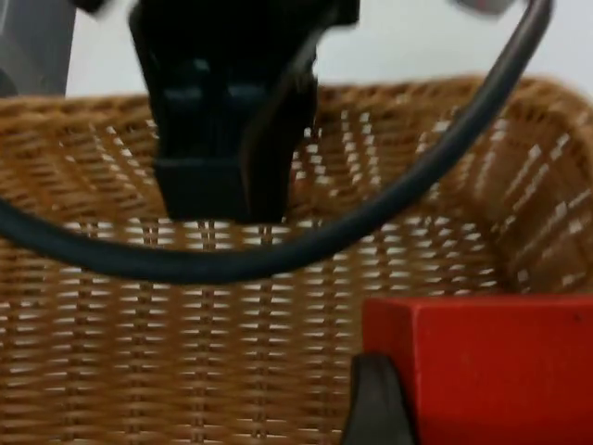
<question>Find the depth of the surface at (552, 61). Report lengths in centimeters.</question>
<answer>44.5 cm</answer>
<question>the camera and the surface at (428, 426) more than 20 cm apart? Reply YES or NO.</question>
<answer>NO</answer>
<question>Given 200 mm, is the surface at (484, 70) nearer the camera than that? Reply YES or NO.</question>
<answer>NO</answer>
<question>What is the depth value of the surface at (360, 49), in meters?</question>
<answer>0.448 m</answer>
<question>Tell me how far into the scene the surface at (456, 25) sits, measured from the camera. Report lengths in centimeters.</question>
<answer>45.5 cm</answer>
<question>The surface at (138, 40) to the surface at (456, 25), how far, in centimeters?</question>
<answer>35.8 cm</answer>
